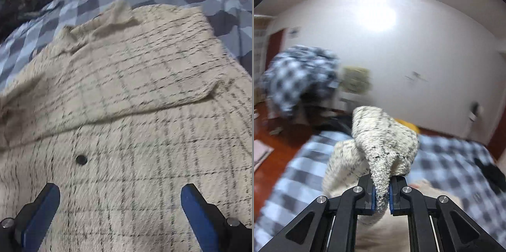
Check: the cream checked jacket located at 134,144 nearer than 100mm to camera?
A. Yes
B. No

B

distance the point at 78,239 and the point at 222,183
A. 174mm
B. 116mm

A

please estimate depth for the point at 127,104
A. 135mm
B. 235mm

B

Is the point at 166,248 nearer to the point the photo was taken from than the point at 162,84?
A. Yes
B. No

A

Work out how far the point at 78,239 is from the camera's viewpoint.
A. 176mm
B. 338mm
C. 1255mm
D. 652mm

A

